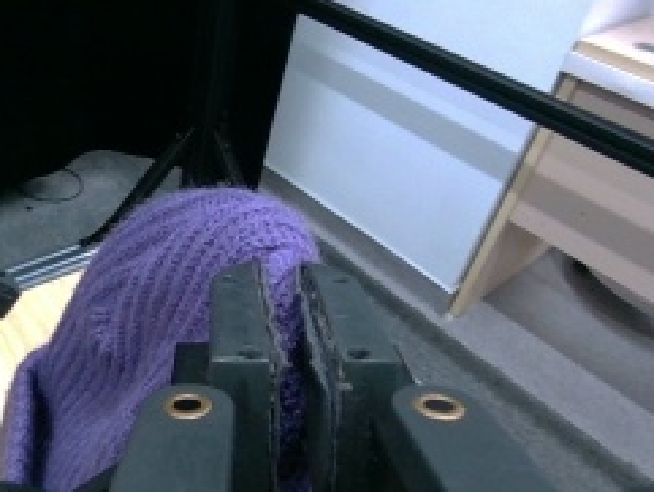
From where the picture was taken, the spot at pixel (12, 69) is about 1.43 meters away.
The spot at pixel (386, 221) sits 1.67 meters from the camera.
Between the spot at pixel (272, 72) and the spot at pixel (568, 346), the one that lies farther from the camera is the spot at pixel (568, 346).
From the lens, the spot at pixel (432, 444) is about 0.07 meters away.
The camera sees the spot at pixel (264, 77) at a depth of 1.42 meters.
From the viewpoint of this photo, the spot at pixel (489, 180) is 1.43 meters away.
A straight line from the spot at pixel (489, 180) to the spot at pixel (272, 72) would be 0.56 meters long.
